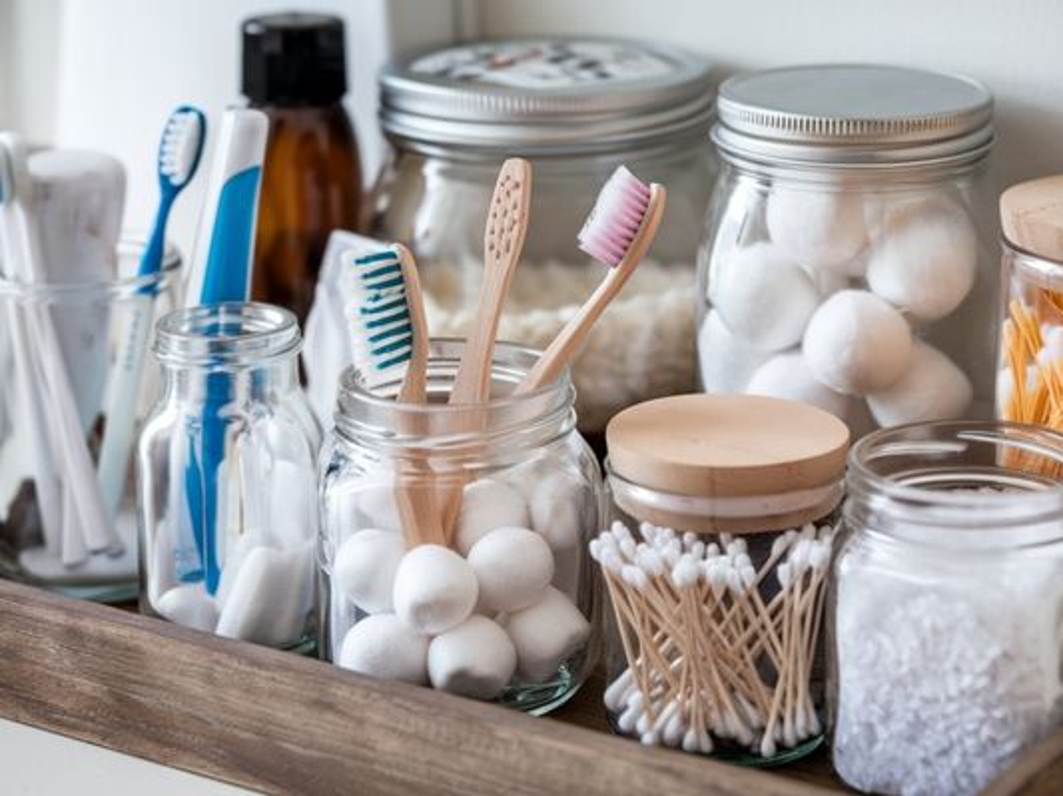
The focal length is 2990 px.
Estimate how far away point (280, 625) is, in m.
1.03
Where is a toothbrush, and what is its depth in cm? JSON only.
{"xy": [222, 288], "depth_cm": 107.3}
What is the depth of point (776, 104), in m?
1.07
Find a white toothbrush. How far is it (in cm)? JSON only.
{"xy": [140, 310], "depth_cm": 111.5}
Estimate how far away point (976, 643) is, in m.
0.90
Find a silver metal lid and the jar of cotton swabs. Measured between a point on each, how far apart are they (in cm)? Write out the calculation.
Silver metal lid: at (547, 94), depth ≈ 114.3 cm
Jar of cotton swabs: at (718, 571), depth ≈ 93.1 cm
Difference across the image ≈ 18.0 cm
Depth difference = 114.3 - 93.1 = 21.2 cm
Straight-line distance = sqrt(difference across the image^2 + depth difference^2) = sqrt(18.0^2 + 21.2^2) = 27.8 cm
